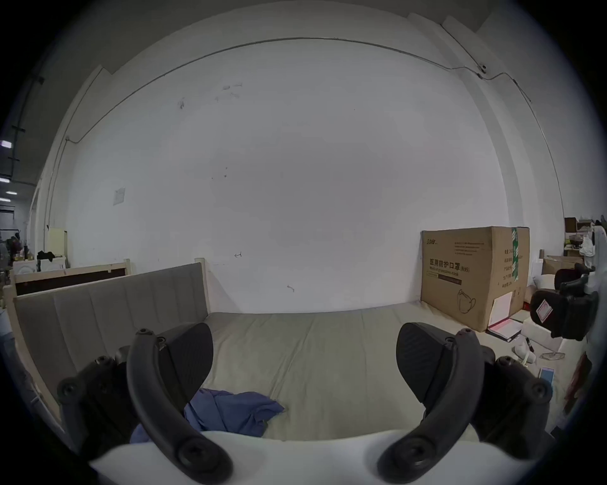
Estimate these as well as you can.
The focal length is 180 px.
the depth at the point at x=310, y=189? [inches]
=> 43.5
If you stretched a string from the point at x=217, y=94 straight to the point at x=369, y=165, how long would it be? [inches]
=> 57.3
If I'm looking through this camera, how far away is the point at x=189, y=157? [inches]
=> 44.0
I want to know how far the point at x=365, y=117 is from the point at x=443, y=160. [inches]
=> 28.0
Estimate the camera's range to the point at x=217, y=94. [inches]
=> 44.0
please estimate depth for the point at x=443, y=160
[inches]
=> 41.6
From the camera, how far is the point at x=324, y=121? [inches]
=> 43.1
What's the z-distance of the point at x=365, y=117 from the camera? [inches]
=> 42.8
